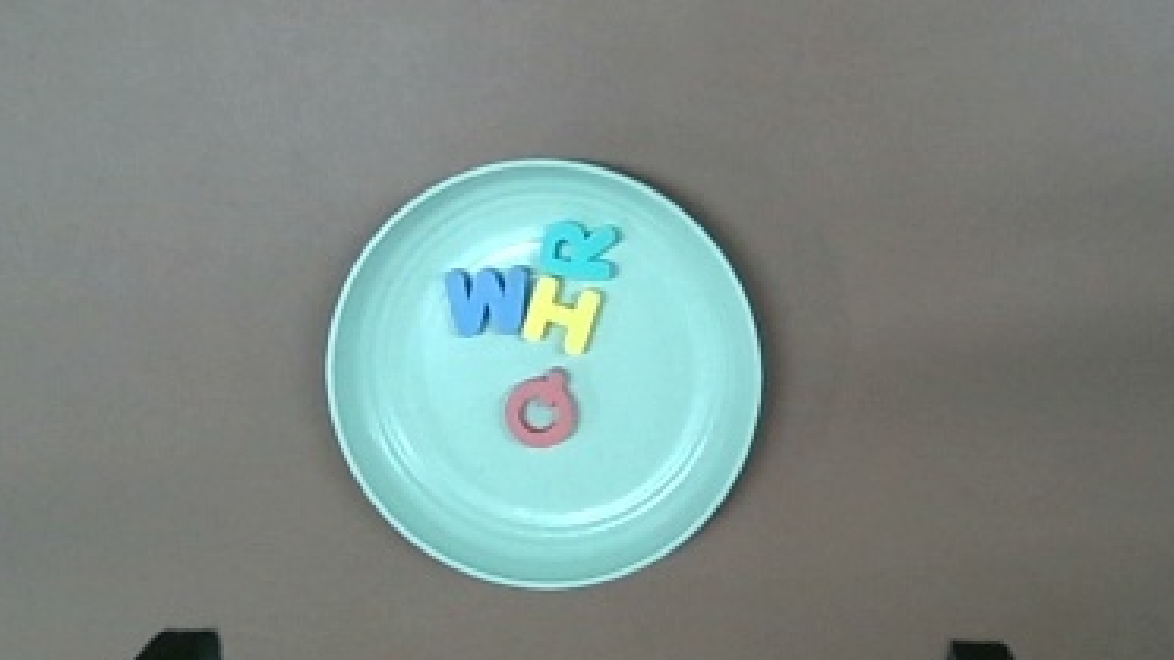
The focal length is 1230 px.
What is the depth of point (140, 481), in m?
0.601
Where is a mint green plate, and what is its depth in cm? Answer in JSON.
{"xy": [585, 510], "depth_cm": 58.8}
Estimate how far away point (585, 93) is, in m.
0.575
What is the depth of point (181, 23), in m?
0.579
